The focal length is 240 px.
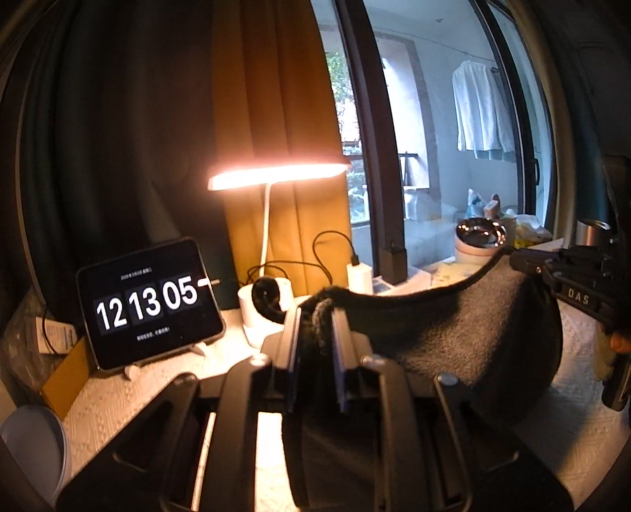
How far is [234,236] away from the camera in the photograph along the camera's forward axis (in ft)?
1.405

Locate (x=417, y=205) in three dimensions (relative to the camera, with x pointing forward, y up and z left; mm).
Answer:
(2163, 474, -1002)

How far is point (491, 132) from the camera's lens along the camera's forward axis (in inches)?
48.96

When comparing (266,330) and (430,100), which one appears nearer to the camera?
(266,330)

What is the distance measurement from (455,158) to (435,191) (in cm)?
40.8

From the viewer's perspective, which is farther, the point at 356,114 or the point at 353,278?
the point at 356,114

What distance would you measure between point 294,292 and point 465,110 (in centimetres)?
197.3

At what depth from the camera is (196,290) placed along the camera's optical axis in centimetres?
37.3

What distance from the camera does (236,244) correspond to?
1.419 ft

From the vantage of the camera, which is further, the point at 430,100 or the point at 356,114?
the point at 430,100

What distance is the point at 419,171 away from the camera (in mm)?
2166

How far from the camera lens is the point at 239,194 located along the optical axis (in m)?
0.399

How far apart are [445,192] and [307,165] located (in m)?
2.357

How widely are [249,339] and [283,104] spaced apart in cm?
39.3

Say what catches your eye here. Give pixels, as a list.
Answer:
- dark grey towel (465, 331)

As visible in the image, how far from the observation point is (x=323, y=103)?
0.346 m

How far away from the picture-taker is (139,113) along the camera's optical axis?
0.885ft

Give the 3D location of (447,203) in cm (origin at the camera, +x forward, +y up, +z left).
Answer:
(213.0, 50.7, -134.0)
